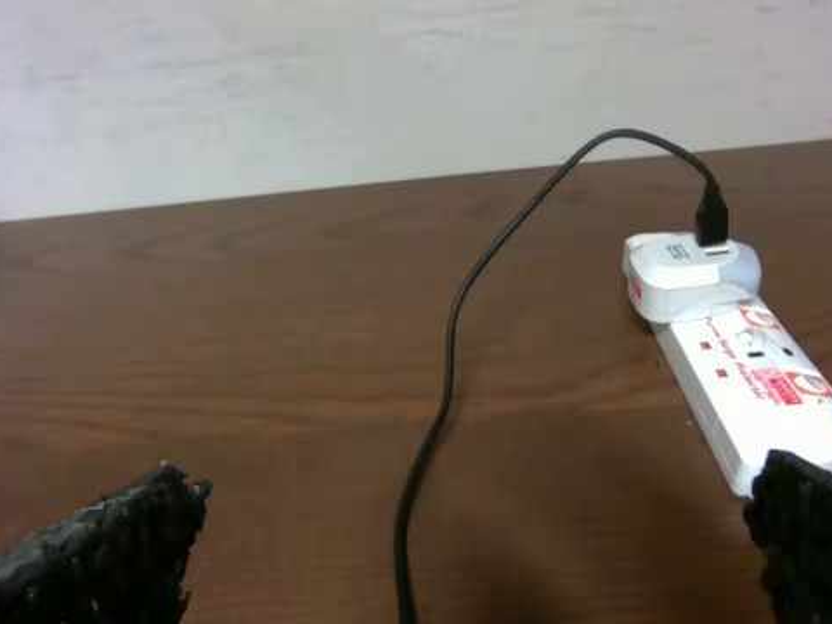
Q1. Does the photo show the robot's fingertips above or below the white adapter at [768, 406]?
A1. Below

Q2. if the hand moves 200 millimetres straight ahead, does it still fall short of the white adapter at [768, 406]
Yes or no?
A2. No

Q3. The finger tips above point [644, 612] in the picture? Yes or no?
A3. Yes

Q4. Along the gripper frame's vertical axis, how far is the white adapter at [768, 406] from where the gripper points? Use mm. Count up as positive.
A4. -81

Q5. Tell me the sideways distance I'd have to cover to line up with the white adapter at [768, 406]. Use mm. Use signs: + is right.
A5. 147

